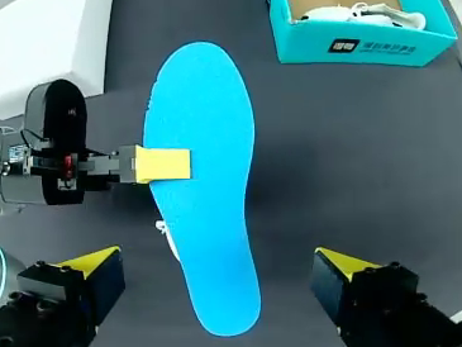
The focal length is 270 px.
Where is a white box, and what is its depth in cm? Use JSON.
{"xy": [46, 37], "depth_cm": 44.1}
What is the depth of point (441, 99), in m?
0.49
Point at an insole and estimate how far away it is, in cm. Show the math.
Location: (201, 113)
Edge pixels: (153, 191), (245, 188)
Size in the image = √((245 − 153)² + (191 − 188)²) = 92 px
Physical size ≈ 7.1 cm
Distance = focal length × physical size ÷ size in the image = 270 × 7.1 ÷ 92 = 20.8 cm
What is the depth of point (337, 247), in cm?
47.2
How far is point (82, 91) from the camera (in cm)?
53.1
